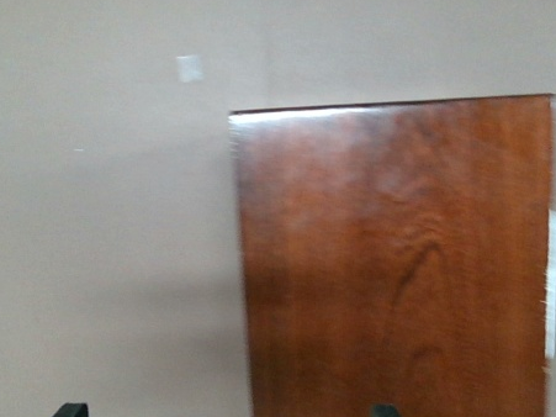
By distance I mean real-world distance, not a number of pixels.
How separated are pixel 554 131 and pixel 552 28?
0.271 m

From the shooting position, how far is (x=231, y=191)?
59.0cm

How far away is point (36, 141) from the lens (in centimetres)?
57.4

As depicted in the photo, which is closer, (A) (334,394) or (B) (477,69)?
(A) (334,394)

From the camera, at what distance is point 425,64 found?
58.5 centimetres

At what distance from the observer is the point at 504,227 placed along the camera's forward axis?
39.2cm

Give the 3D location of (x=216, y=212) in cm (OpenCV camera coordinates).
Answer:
(-7.7, 0.6, 59.1)

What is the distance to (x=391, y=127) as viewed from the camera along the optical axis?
381 mm

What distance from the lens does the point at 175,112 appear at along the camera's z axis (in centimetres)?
57.8

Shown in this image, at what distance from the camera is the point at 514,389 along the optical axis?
0.406m

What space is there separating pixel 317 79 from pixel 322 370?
344 mm

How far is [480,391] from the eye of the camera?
1.330 feet

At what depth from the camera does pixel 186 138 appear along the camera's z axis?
582 mm

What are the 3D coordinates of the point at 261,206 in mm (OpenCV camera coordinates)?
(-13, -1, 381)

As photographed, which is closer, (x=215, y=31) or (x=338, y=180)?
(x=338, y=180)

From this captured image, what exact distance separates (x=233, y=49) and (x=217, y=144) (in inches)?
4.43

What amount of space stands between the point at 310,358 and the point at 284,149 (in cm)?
17.3

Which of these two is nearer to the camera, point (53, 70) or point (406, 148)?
point (406, 148)

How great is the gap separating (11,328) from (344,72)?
528mm

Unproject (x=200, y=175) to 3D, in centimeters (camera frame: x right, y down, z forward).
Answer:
(-9.6, -3.9, 58.6)

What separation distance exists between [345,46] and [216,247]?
287mm
